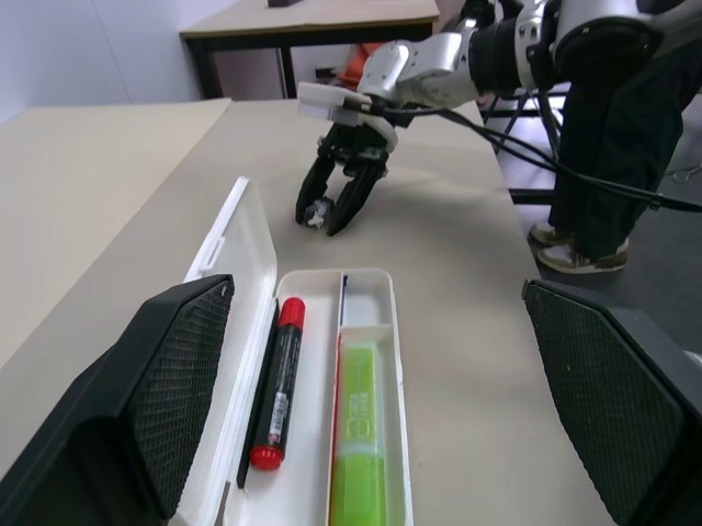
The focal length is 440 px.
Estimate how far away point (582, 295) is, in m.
0.08
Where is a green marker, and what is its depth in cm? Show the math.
Location: (359, 448)
Edge pixels: (336, 435), (383, 435)
Size in the image = 383 − 336 = 47 px
Real size ≈ 2.6 cm
Depth = focal length × real size ÷ size in the image = 440 × 2.6 ÷ 47 = 24.3 cm
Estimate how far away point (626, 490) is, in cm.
6.6
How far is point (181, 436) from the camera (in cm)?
7.2
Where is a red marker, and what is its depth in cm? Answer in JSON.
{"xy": [271, 432], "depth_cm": 23.7}
